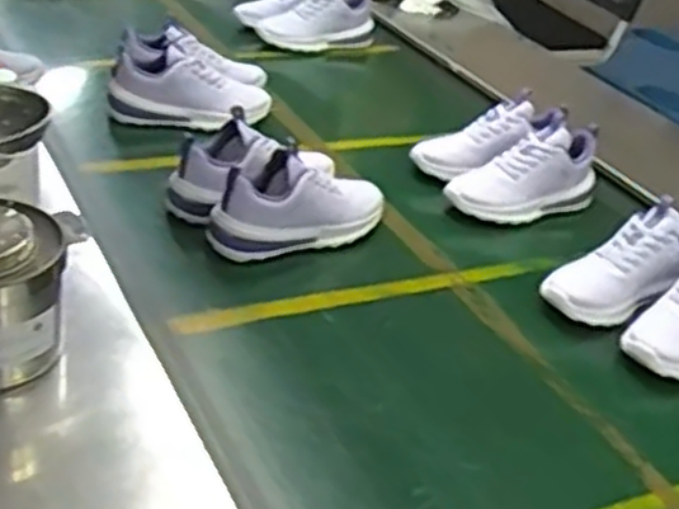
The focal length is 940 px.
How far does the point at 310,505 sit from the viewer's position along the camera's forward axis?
0.746 m

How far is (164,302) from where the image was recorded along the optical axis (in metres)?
1.049

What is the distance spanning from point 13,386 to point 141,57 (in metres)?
0.623

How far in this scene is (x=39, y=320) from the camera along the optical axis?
75.1 cm

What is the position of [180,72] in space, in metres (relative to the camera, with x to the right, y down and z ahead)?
(-0.215, -0.246, 1.254)

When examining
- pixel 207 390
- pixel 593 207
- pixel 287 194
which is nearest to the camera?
pixel 207 390

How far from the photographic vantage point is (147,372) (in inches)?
32.62

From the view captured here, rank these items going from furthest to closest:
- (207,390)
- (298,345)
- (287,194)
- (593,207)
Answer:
(593,207)
(287,194)
(298,345)
(207,390)

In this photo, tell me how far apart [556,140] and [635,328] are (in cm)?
31.6

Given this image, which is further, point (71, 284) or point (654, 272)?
point (654, 272)

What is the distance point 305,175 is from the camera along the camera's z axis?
1.042m

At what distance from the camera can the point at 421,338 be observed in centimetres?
96.5

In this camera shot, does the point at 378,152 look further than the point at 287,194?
Yes

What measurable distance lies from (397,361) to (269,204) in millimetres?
233

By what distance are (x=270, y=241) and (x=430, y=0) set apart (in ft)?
3.115

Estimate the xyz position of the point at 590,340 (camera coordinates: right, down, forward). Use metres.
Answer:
(0.271, 0.093, 1.029)

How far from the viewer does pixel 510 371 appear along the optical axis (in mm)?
938

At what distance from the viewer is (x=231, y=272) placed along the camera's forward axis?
105.0cm

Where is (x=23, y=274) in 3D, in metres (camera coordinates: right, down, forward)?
(-0.248, 0.016, 0.725)

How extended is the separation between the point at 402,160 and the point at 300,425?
0.568 m

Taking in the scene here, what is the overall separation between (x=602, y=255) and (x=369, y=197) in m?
0.271

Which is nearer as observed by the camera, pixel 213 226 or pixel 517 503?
pixel 517 503

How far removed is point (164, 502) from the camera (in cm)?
69.8
